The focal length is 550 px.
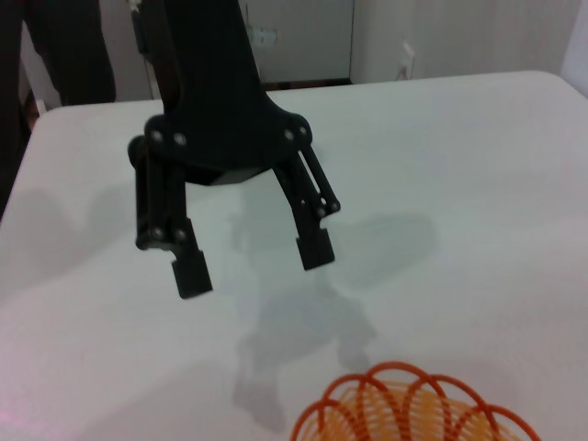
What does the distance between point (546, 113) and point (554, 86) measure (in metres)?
0.072

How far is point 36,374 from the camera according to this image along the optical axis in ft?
1.129

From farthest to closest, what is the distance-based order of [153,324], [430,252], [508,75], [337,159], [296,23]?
1. [296,23]
2. [508,75]
3. [337,159]
4. [430,252]
5. [153,324]

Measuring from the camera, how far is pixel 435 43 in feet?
4.081

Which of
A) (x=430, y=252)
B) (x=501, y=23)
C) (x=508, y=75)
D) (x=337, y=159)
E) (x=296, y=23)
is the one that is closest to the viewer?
(x=430, y=252)

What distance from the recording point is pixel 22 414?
0.323 metres

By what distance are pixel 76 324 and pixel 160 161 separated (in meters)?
0.207

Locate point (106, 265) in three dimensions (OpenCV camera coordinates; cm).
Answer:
(-14.4, 3.3, 41.6)

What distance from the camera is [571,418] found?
333mm

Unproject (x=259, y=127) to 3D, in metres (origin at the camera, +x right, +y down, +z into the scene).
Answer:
(-0.017, -0.039, 0.228)

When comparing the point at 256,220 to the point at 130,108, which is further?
the point at 130,108

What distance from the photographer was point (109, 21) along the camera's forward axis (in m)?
1.537

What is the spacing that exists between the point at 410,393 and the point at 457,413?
2.4 cm

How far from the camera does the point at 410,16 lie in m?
1.337

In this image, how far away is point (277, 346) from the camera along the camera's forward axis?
36.5cm

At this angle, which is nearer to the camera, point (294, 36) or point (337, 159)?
point (337, 159)

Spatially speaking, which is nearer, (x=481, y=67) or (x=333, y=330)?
(x=333, y=330)

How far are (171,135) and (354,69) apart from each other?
1608 mm

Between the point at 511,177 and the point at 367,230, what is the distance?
0.161 meters

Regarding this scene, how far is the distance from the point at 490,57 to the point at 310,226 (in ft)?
3.018

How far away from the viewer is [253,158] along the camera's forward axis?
0.227m

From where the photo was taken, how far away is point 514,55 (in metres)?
0.973

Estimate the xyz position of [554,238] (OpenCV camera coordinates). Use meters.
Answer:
(0.206, 0.013, 0.456)
